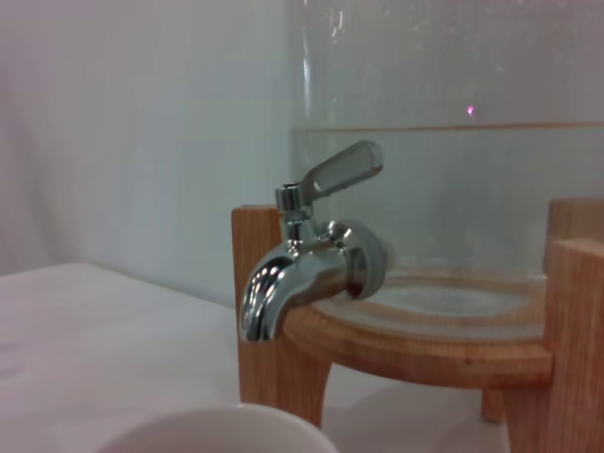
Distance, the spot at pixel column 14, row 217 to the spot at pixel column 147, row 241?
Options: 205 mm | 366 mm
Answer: 366 mm
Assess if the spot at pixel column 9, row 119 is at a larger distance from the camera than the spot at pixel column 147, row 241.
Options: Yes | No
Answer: Yes
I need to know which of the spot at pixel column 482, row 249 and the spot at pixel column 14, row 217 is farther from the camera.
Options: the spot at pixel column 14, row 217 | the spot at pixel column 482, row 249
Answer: the spot at pixel column 14, row 217
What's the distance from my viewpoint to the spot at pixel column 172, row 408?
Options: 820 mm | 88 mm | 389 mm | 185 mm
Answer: 389 mm
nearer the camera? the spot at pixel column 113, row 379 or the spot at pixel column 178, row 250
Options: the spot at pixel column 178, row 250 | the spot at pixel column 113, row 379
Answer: the spot at pixel column 113, row 379
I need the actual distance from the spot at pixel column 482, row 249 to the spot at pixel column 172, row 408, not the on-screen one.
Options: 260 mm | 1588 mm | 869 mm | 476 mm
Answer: 260 mm
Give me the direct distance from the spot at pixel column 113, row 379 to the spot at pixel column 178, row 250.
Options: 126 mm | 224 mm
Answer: 224 mm
